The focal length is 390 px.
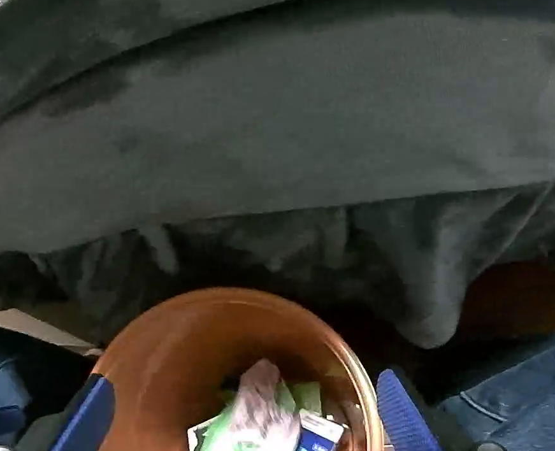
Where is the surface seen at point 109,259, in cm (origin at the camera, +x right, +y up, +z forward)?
(-11.2, -2.1, 24.7)

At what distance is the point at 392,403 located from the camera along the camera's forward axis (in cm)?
10.4

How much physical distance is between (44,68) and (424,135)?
5.45 inches

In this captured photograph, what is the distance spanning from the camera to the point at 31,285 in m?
0.333

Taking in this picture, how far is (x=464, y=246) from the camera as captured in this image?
8.00 inches

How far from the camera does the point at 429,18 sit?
101mm

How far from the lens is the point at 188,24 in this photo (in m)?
0.105

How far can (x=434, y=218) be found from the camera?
0.585ft

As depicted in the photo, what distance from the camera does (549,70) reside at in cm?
10.7

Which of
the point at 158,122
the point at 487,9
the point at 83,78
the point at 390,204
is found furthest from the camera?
the point at 390,204

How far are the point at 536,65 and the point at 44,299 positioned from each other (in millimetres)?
440

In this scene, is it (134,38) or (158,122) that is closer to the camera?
(134,38)

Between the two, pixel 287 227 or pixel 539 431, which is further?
pixel 287 227

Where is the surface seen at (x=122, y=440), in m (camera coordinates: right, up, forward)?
(-0.138, -0.190, 0.293)

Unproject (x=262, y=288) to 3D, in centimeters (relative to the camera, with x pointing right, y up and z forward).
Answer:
(-1.1, -4.7, 28.7)

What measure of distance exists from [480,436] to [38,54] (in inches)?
11.58

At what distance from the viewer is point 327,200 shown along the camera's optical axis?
0.183 meters

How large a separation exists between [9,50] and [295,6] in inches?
3.60

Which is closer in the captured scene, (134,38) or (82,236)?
(134,38)

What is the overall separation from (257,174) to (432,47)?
9.1 cm

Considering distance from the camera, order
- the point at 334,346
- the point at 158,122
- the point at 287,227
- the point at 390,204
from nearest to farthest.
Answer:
the point at 158,122
the point at 390,204
the point at 287,227
the point at 334,346

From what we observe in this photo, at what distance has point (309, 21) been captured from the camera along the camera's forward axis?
0.350 ft

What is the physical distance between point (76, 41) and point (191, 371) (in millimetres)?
323
